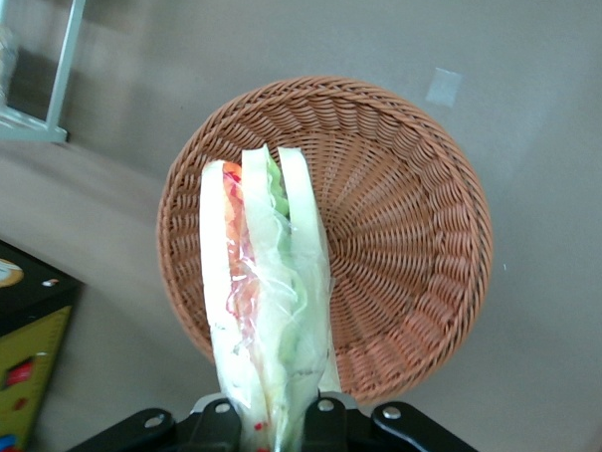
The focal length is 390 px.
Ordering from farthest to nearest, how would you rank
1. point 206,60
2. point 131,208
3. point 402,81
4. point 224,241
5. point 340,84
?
point 131,208 → point 206,60 → point 402,81 → point 340,84 → point 224,241

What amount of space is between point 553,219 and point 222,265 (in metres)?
0.333

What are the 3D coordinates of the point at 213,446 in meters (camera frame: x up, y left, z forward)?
(-0.051, 0.020, 0.088)

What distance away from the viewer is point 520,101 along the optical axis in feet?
1.118

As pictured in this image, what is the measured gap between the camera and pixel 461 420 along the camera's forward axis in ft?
1.295

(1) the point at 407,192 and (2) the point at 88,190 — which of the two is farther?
(2) the point at 88,190

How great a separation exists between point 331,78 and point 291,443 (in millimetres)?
270

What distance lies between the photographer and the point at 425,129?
30.0 cm

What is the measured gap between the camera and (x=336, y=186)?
36.1 cm

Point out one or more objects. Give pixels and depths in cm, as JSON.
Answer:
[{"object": "sandwich", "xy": [261, 296], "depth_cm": 13.3}, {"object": "basket", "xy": [401, 238], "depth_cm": 36.1}]

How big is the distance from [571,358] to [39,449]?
0.631 meters

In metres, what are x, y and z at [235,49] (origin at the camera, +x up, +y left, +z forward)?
(0.170, 0.063, 0.374)

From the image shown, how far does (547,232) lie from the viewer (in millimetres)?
354

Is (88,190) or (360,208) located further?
(88,190)

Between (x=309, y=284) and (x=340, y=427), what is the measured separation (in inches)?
2.02

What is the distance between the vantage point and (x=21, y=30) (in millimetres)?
404

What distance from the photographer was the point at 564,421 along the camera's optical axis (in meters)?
0.378

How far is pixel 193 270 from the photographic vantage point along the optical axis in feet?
1.243
